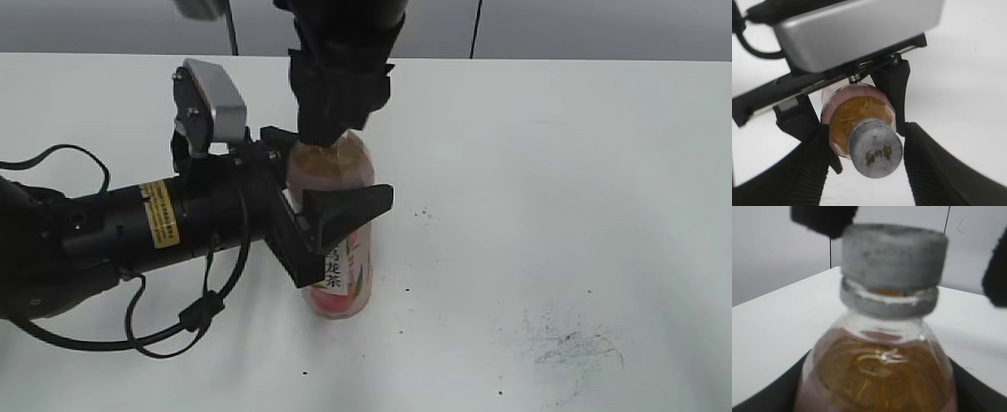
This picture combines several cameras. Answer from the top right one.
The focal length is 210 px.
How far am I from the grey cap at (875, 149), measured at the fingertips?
9 mm.

